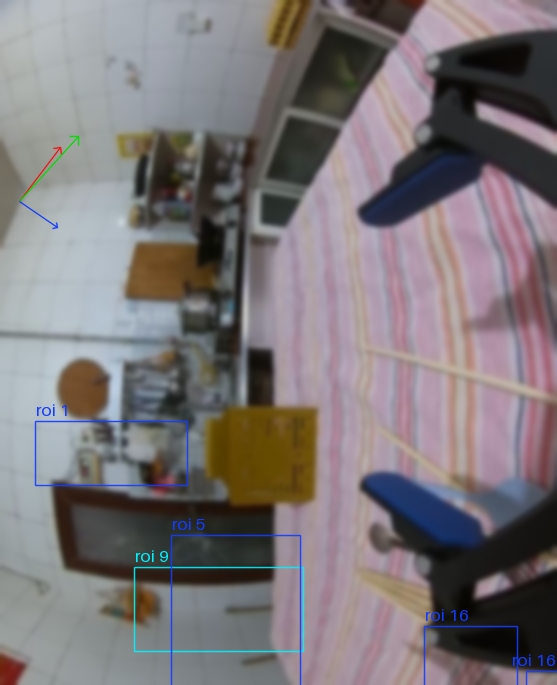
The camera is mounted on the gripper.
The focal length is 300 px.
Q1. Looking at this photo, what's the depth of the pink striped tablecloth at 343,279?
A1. 0.37 meters

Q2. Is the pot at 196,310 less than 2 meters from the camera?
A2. Yep

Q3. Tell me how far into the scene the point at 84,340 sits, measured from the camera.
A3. 1.58 meters

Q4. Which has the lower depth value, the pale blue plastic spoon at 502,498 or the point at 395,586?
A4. The pale blue plastic spoon at 502,498

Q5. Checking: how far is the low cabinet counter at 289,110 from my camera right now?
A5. 0.98 meters

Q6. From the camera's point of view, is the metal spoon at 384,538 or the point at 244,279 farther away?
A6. The point at 244,279

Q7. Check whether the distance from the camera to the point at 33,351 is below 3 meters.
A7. Yep

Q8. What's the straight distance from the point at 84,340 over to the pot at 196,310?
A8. 0.85 meters

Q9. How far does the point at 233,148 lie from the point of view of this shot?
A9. 1.65 meters

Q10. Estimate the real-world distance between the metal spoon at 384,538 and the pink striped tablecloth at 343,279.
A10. 0.30 meters

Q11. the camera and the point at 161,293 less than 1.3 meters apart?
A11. Nope

